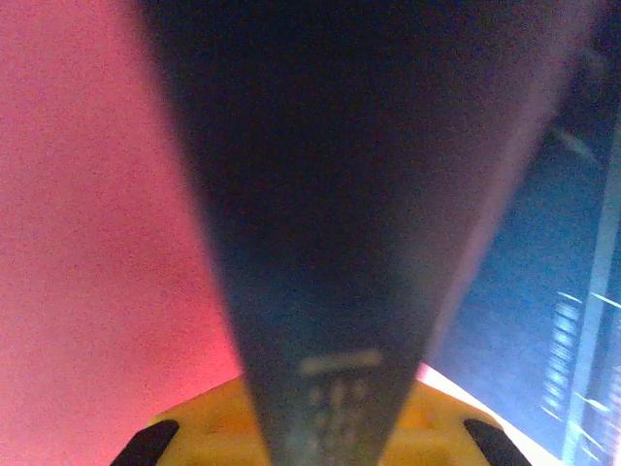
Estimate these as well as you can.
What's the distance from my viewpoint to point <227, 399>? 7.0 centimetres.
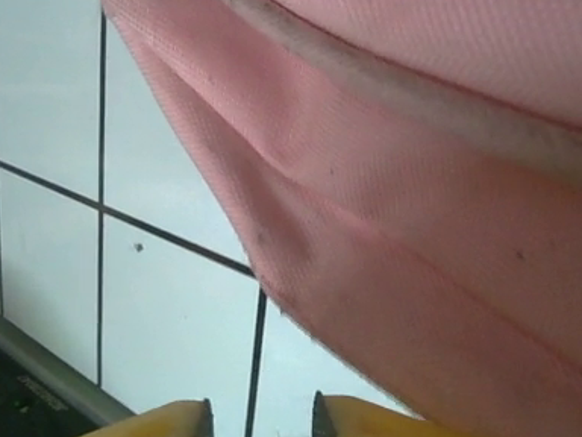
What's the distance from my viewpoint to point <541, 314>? 7.7 centimetres.
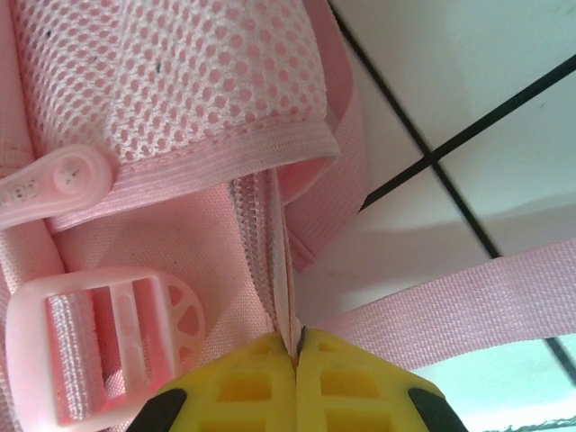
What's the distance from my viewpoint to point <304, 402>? 5.9 centimetres.
